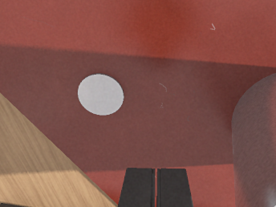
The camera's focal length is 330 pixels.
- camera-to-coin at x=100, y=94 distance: 0.180 metres
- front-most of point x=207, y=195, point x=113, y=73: point x=113, y=73
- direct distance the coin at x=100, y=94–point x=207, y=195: 0.100 metres
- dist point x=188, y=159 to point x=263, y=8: 0.097 metres
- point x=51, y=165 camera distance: 0.213 metres
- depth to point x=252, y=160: 0.124 metres
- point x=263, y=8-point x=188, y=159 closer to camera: point x=263, y=8
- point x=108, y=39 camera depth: 0.167 metres
